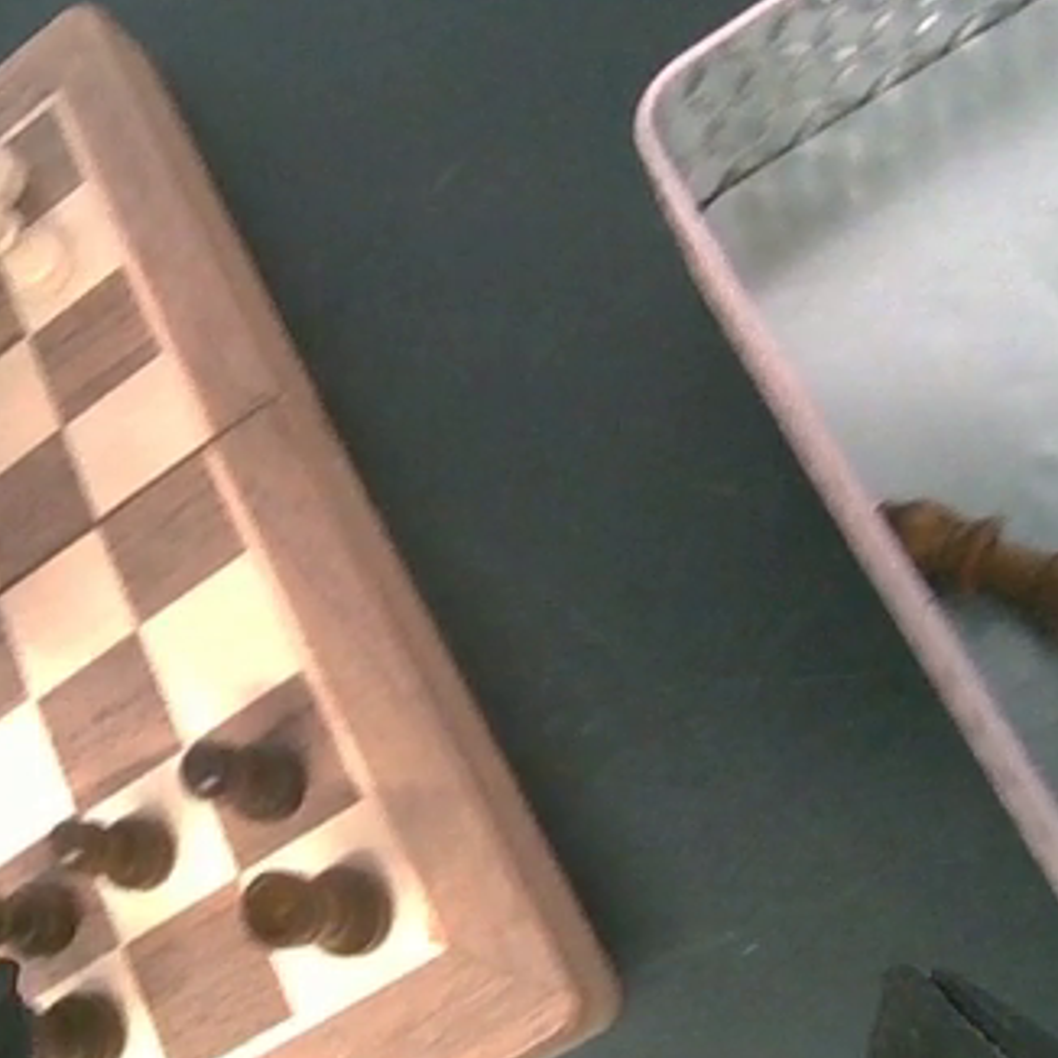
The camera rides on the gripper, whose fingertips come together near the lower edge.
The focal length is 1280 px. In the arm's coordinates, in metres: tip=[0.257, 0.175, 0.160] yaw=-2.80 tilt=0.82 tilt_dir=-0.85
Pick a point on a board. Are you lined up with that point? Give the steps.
Board: at (98, 550)
Going straight down, the gripper lands at: (758, 1008)
Error right in the image: about -0.134 m
Error up in the image: about 0.098 m
Image right, in the arm's axes = (cos(yaw), sin(yaw)) = (cos(-2.80), sin(-2.80)) = (-0.942, -0.335)
Image up, in the arm's axes = (-sin(yaw), cos(yaw)) = (0.335, -0.942)
Move = error right * image right + error up * image up = -0.134 * (-0.942, -0.335) + 0.098 * (0.335, -0.942) = (0.159, -0.047) m
New position = tip + move = (0.257, 0.175) + (0.159, -0.047) = (0.416, 0.128) m
Distance to move = sqrt(0.159^2 + (-0.047)^2) = 0.166 m
Lined up (within 0.02 m)? 0.166 >= 0.02, so no
